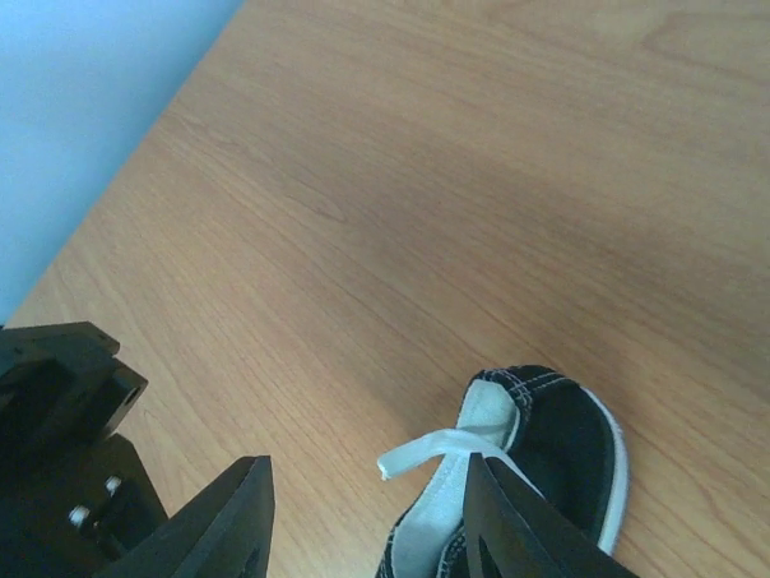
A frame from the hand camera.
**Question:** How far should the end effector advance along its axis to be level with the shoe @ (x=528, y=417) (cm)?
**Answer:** Approximately 6.7 centimeters.

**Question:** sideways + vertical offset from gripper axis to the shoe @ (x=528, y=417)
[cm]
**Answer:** 5.4 centimeters right, then 3.7 centimeters down.

